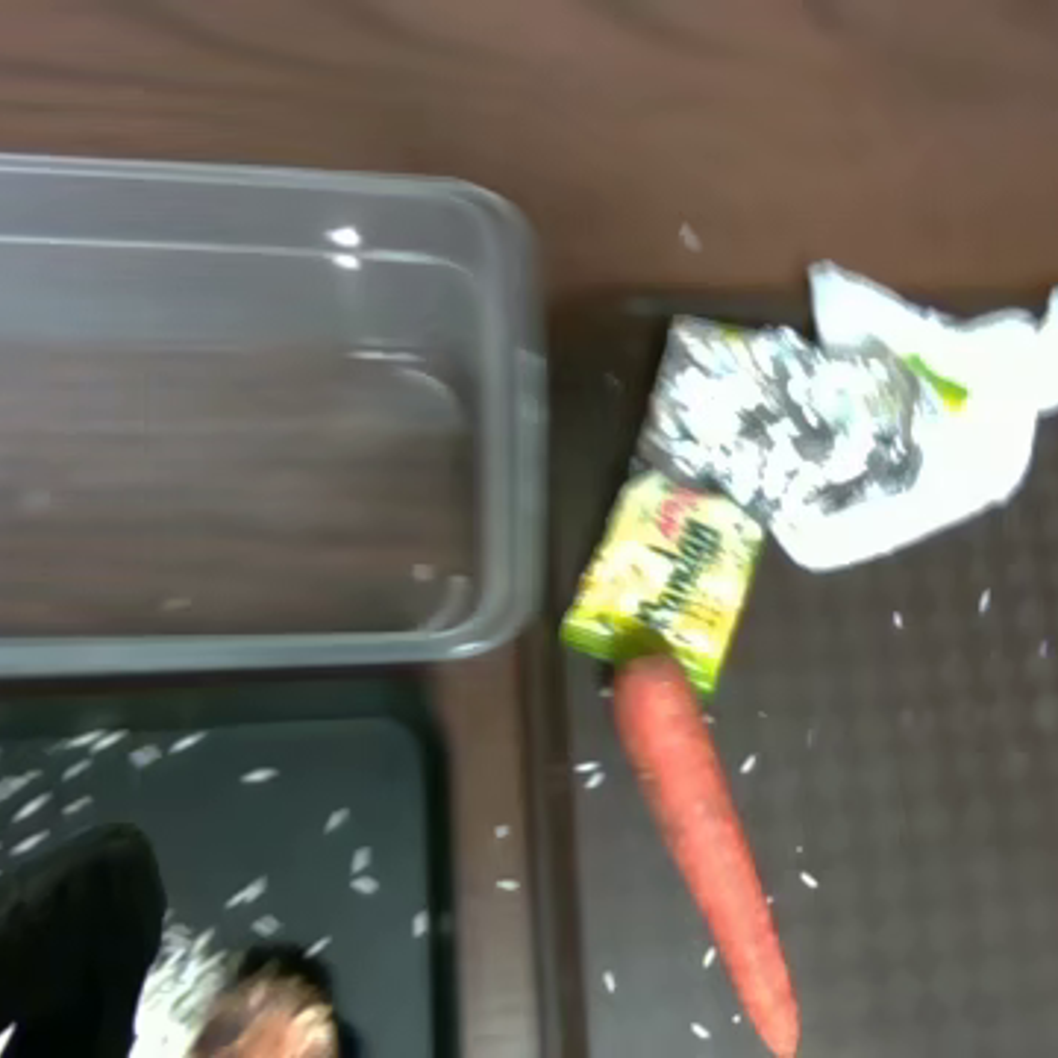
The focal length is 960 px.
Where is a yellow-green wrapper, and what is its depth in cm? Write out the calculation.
Location: (662, 589)
Endpoints: (598, 554), (741, 608)
Size in the image = √((741 - 598)² + (608 - 554)²) = 153 px
Physical size ≈ 5.4 cm
Depth = focal length × physical size / size in the image = 960 × 5.4 / 153 = 33.9 cm
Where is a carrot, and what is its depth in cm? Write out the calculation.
Location: (656, 703)
Endpoints: (680, 869), (749, 845)
Size in the image = √((749 - 680)² + (869 - 845)²) = 73 px
Physical size ≈ 2.3 cm
Depth = focal length × physical size / size in the image = 960 × 2.3 / 73 = 30.2 cm
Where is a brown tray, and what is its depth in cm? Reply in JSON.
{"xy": [950, 724], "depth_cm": 34.7}
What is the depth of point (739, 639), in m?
0.342
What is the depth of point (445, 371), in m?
0.347
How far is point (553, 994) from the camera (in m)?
0.305
